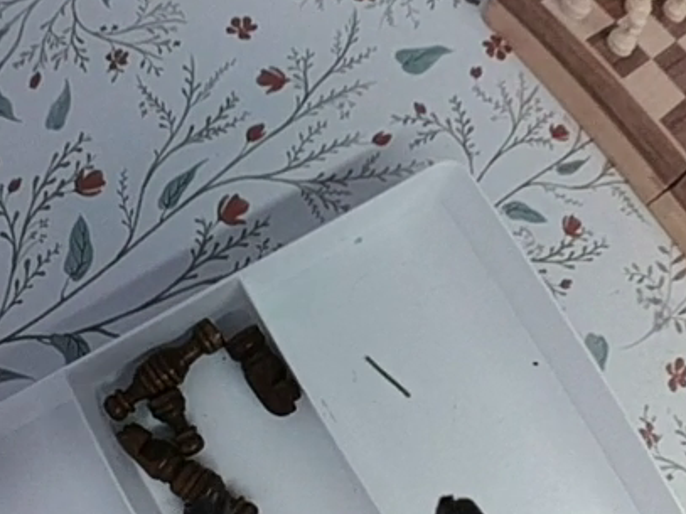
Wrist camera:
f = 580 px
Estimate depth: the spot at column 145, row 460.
21.0 centimeters
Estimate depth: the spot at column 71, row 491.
21.6 centimeters
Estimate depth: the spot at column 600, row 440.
23.4 centimeters
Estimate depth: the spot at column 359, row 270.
25.4 centimeters
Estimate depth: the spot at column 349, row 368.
24.1 centimeters
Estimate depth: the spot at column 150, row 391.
22.0 centimeters
